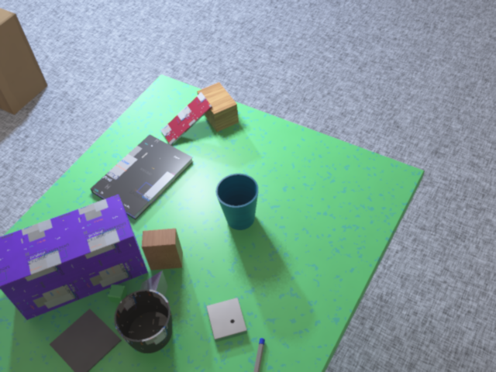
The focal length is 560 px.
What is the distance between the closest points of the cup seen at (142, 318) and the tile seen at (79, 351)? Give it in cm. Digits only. 1.0
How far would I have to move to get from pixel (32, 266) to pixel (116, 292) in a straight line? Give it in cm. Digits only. 14.9
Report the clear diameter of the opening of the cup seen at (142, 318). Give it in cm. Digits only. 8.5
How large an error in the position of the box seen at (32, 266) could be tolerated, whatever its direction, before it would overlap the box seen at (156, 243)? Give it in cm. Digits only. 0.5
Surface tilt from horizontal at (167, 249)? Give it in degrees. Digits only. 89
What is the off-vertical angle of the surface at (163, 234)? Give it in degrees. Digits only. 90
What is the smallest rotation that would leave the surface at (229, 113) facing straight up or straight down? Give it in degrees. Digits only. 90
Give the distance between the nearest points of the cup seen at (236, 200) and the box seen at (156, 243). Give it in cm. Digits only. 9.0
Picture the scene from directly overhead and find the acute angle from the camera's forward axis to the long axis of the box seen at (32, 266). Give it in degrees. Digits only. 71
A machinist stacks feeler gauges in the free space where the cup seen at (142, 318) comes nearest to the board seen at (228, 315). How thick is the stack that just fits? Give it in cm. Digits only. 6.1
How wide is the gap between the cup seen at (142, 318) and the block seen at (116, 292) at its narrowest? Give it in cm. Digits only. 3.4
